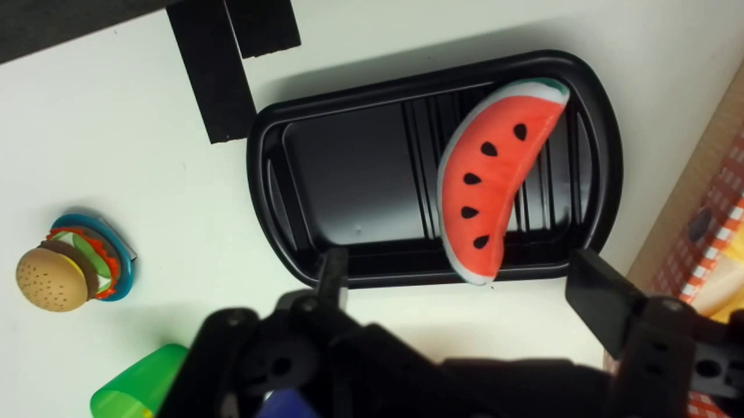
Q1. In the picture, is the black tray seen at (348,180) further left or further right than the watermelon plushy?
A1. left

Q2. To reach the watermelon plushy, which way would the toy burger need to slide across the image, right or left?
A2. right

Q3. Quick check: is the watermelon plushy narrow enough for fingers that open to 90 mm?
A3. yes

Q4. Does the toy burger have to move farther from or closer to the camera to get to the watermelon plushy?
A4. closer

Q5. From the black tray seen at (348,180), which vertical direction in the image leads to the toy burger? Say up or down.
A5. down

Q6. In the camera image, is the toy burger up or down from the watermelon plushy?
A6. down

